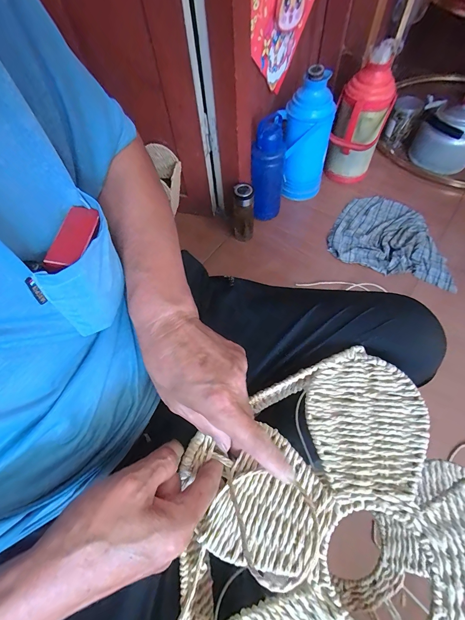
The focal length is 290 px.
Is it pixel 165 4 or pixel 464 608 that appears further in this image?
pixel 165 4

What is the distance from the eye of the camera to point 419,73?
1393mm

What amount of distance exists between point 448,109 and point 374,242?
1.785 ft

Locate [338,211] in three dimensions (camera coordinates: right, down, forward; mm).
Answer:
(383, -355, 1061)

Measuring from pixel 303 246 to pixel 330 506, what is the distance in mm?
863

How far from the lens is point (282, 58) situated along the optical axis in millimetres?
857

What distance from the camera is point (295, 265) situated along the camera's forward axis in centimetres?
97.8

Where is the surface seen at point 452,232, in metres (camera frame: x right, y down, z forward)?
(0.779, -0.275, 1.037)

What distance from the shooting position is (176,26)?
607 mm

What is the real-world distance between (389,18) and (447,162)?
0.521 metres

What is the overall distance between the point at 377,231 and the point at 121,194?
37.15 inches

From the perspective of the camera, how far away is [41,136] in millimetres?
192

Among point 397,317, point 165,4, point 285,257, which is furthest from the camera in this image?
point 285,257

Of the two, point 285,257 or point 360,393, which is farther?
point 285,257

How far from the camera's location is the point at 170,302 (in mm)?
274

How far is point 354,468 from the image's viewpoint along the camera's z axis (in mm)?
272

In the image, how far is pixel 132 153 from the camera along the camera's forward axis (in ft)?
1.028

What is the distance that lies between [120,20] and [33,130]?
0.673m

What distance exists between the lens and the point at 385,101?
34.14 inches

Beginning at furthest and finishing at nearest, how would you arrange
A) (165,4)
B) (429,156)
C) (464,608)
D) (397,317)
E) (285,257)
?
(429,156)
(285,257)
(165,4)
(397,317)
(464,608)

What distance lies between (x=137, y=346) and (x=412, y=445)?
0.949ft

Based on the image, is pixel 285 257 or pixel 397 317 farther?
pixel 285 257

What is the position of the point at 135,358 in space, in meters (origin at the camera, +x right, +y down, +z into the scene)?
(-0.104, 0.052, 0.314)
